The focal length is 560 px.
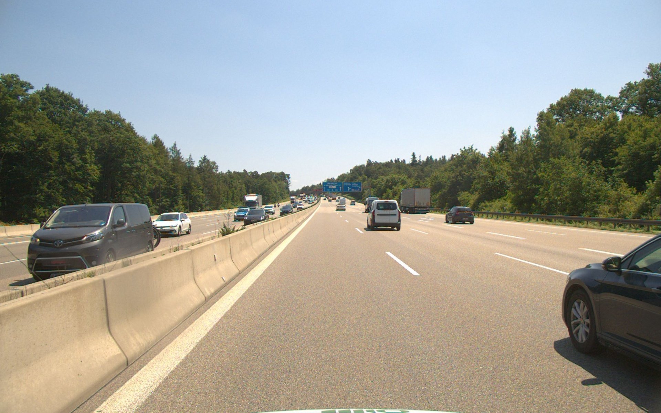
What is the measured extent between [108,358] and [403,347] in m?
2.98

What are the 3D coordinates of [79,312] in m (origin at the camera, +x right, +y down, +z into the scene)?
(-2.13, 0.87, 4.62)

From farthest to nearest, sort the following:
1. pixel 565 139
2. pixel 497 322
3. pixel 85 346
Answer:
pixel 565 139 → pixel 497 322 → pixel 85 346

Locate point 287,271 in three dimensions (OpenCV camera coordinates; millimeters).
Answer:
(-1126, 1500, 12873)

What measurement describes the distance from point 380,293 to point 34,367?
6563 millimetres

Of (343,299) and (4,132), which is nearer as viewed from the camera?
(343,299)

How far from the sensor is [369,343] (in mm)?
6186

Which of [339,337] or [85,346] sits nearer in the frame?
[85,346]

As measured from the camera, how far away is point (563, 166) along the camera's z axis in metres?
59.6

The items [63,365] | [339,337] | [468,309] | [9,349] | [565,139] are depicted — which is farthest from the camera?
[565,139]

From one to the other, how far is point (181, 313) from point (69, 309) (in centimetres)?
280

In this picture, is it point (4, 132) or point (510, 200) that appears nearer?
point (510, 200)

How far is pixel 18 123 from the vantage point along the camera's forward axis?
3114 inches

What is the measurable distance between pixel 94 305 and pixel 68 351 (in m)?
0.61

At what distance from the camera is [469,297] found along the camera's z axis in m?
9.35

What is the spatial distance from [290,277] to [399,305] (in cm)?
364

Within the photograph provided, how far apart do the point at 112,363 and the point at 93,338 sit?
27 cm

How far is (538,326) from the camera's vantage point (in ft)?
23.3

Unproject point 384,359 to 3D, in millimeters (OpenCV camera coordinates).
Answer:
(491, 1504, 5612)

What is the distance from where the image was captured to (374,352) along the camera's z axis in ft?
19.5

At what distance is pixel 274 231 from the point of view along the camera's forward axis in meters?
22.6

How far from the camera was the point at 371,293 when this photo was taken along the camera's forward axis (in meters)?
9.67

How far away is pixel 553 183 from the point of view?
60672 millimetres
